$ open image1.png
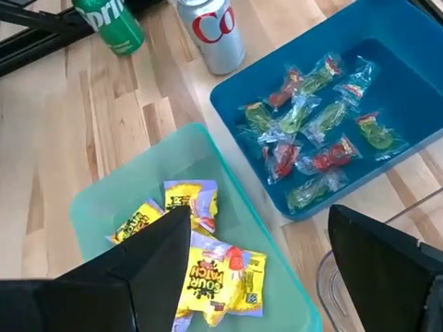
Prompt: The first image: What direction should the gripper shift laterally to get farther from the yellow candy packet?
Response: Right

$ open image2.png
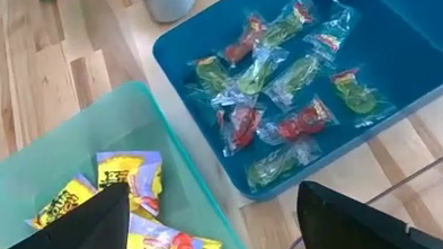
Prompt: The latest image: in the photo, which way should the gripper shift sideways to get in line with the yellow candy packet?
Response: Left

